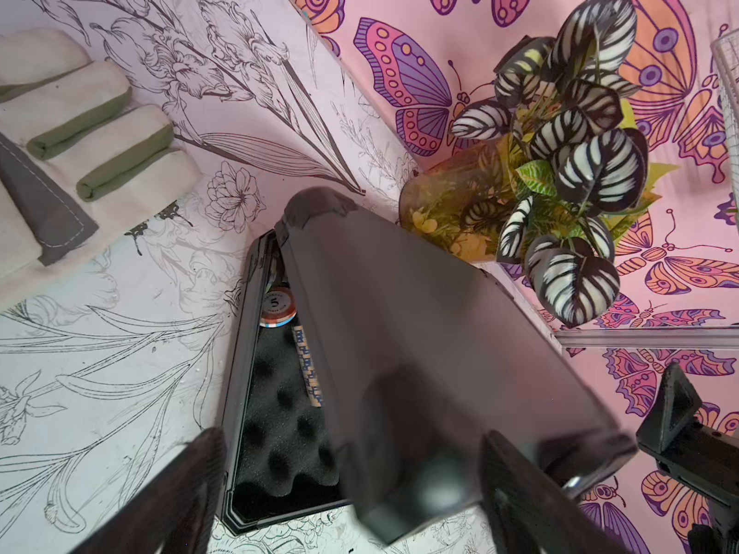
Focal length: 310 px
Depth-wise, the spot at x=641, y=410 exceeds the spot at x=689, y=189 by 27.9 cm.
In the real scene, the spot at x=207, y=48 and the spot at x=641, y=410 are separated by 104.9 cm, point to point.
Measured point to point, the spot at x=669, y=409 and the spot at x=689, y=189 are 36.9 cm apart.
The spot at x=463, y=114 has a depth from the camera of 31.4 cm.
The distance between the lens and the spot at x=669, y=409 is 29.0 cm.
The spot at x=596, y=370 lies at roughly 86.1 cm from the camera.
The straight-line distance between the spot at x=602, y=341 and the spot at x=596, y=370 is 7.4 cm.
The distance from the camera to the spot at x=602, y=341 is 86.5 cm.
